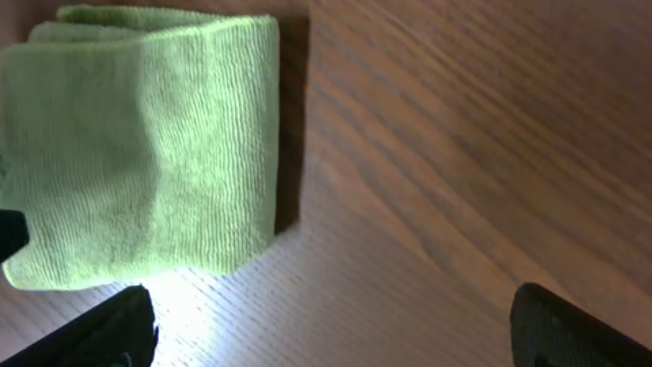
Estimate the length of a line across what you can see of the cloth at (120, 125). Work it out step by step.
Physical span ≈ 14.4 cm
Opposite edges: (120, 7), (120, 279)
Apparent span = 279 - 7 = 272 px
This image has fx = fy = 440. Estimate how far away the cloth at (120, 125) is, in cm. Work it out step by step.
Distance = focal length * physical span / apparent span = 440 * 14.4 / 272 = 23.3 cm
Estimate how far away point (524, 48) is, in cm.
21.8
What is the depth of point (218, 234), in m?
0.21
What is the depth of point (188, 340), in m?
0.25
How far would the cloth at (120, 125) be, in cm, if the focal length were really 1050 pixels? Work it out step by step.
Distance = focal length * physical span / apparent span = 1050 * 14.4 / 272 = 55.6 cm
